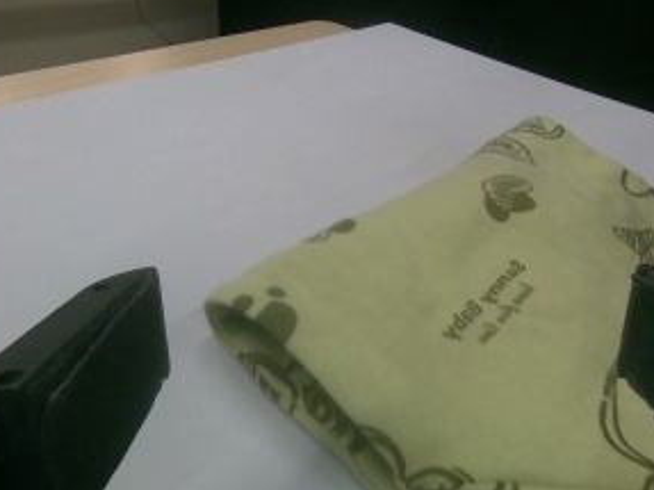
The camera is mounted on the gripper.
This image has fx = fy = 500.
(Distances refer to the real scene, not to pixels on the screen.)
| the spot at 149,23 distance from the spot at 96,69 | 1.200 meters |
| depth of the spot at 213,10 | 1.605 meters |
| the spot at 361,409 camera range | 0.147 meters |
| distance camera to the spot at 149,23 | 1.483 meters |
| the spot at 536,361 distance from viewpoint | 0.166 meters |
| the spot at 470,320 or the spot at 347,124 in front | the spot at 470,320 |
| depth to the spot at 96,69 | 0.440 meters |
